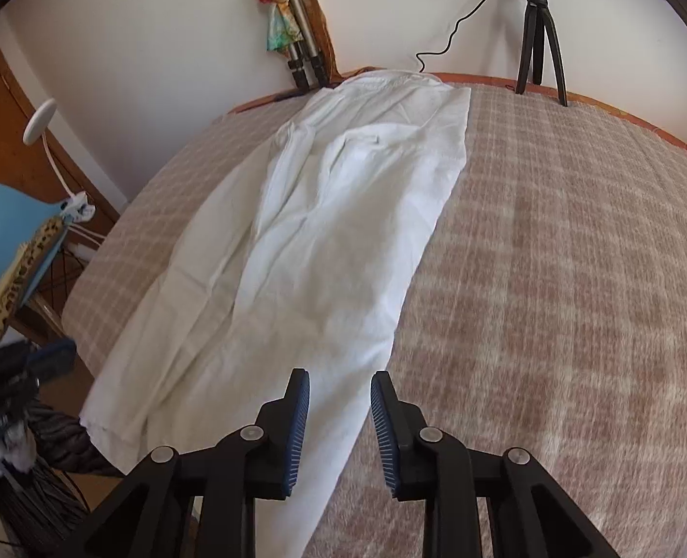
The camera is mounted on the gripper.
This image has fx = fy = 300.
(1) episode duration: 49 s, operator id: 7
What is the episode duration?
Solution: The episode duration is 49 s.
(2) How far from the beige checked bed cover at 575,278 is the surface at 243,269? Use centimetres. Format: JSON
Solution: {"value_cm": 23.1}
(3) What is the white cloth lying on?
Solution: A checked bed cover
(4) Which is closest to the camera between the beige checked bed cover at 575,278 and the surface at 294,110? Format: JSON
Solution: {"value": "beige checked bed cover at 575,278"}
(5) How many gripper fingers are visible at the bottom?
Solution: There are two gripper fingers.
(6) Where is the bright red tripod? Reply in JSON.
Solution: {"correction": "The tripod is black, not bright red", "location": "at the far edge of the bed, near the wall"}
